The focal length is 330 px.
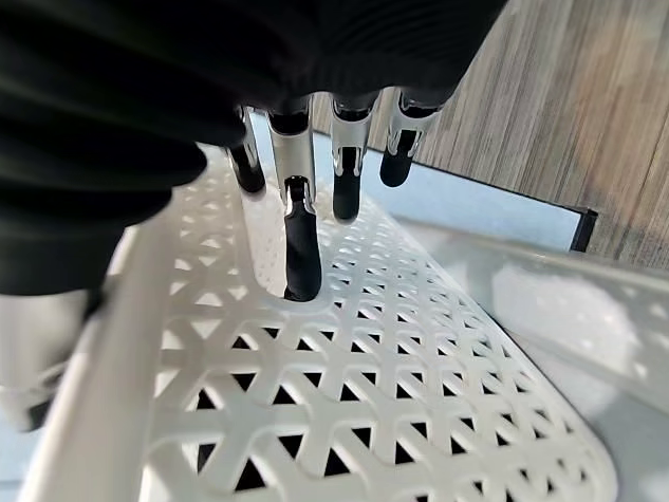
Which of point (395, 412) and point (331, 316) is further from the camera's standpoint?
point (331, 316)

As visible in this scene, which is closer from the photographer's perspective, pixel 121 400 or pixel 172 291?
pixel 121 400

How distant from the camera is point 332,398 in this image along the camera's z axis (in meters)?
0.097

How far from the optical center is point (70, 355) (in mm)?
65

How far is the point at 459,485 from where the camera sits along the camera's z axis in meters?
0.088

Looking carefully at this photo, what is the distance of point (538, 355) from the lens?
17.4 centimetres

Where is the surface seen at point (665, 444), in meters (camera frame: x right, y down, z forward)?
(0.122, 0.072, 0.124)

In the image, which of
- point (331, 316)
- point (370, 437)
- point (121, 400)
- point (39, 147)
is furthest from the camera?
point (331, 316)

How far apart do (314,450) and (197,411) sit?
3.0 centimetres

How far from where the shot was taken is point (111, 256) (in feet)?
0.206

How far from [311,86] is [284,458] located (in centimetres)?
8.2

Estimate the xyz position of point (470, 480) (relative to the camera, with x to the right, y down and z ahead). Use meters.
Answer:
(0.037, 0.063, 0.091)

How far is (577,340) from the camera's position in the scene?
16.3cm

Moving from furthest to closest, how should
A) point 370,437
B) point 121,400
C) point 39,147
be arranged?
point 370,437
point 121,400
point 39,147

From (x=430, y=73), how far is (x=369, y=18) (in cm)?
2.0

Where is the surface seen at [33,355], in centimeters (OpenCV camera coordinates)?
(-5.9, 2.1, 6.2)

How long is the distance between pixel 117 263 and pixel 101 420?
40 millimetres

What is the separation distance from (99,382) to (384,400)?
0.255 ft

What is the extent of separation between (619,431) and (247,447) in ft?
0.485

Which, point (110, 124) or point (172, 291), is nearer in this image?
point (110, 124)

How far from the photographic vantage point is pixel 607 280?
15.7 cm

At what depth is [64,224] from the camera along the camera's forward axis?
0.167 feet

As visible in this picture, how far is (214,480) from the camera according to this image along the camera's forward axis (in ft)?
0.220
